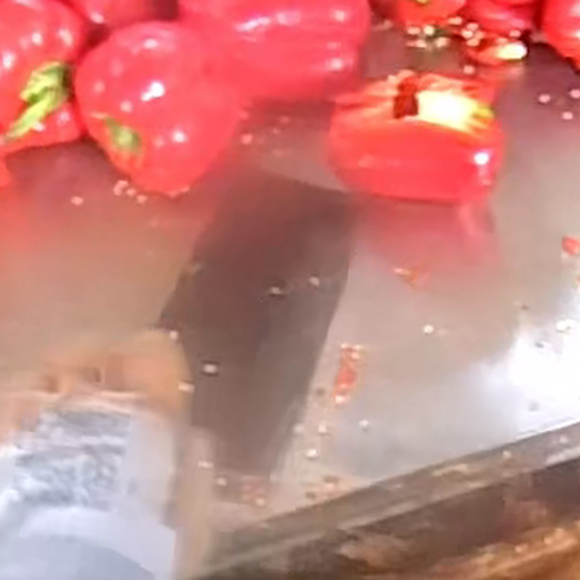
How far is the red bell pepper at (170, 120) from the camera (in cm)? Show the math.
Edges: (104, 39), (211, 171)
Actual size ≈ 9.0 cm
Apparent size = √((211 − 104)² + (171 − 39)²) = 170 px
Focal length ≈ 1100 px
Distance from the camera = focal length × actual size ÷ apparent size = 1100 × 9.0 ÷ 170 = 58.2 cm
